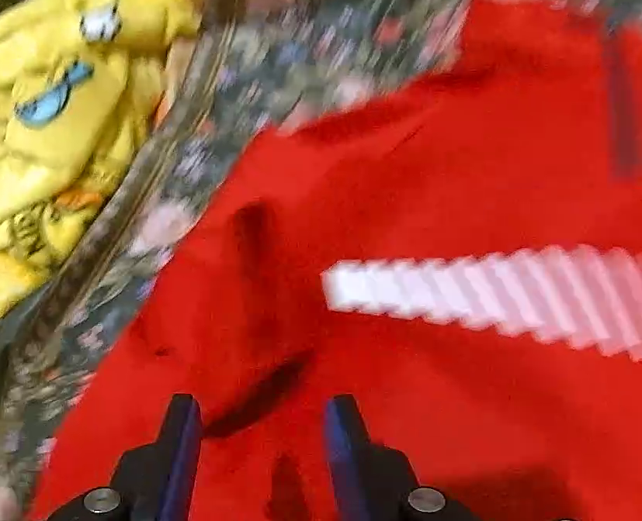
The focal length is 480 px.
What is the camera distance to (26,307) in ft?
1.028

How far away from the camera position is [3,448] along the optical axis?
0.279 metres

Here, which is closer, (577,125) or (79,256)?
(577,125)

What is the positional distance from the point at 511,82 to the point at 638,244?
14.9 centimetres

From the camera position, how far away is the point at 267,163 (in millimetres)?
341

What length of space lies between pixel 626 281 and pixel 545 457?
2.98 inches

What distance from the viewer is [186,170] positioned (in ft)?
1.277

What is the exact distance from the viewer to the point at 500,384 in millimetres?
170

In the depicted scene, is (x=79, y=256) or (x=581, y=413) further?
(x=79, y=256)

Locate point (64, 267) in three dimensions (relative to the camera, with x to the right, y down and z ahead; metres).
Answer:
(-0.195, 0.003, 0.328)

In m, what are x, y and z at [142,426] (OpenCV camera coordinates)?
(-0.093, 0.087, 0.228)

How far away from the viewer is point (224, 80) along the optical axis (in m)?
0.433

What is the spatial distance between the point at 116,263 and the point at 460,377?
0.287 metres

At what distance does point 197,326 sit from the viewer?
25.7 cm

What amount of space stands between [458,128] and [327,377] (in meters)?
0.167

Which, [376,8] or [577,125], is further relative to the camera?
[376,8]

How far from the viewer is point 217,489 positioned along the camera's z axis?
0.193 m
